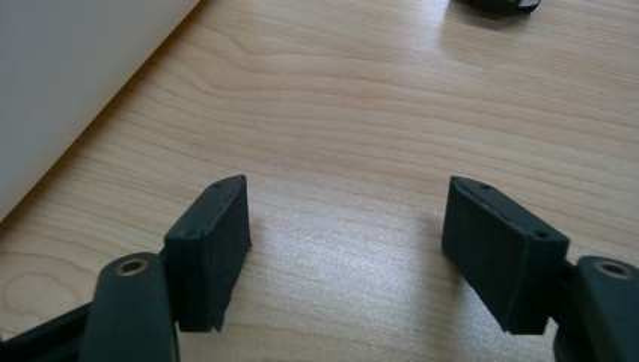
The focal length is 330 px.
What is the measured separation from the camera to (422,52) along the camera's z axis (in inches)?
6.02

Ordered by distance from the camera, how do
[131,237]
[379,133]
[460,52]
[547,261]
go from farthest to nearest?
1. [460,52]
2. [379,133]
3. [131,237]
4. [547,261]

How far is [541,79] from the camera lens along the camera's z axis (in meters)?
0.144

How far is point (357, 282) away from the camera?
0.328 ft

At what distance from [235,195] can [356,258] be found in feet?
0.147

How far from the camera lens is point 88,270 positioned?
0.102 meters

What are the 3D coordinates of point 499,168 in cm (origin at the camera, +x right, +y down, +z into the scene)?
(6.7, -0.5, 12.0)

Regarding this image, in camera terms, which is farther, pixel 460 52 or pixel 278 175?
pixel 460 52

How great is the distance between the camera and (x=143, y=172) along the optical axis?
4.73 inches

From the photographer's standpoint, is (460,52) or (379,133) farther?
(460,52)

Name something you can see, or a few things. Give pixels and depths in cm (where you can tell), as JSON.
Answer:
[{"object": "white bin", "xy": [68, 83], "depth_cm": 11.0}, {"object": "toy car", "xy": [498, 5]}]

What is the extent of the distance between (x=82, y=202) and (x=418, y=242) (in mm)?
116

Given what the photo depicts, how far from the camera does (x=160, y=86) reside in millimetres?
142

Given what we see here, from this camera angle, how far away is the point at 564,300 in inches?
2.42

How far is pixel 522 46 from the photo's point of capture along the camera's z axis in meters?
0.155

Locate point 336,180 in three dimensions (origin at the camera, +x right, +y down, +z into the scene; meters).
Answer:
(0.006, 0.000, 0.118)

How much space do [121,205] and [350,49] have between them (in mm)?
117

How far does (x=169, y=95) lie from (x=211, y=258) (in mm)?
100
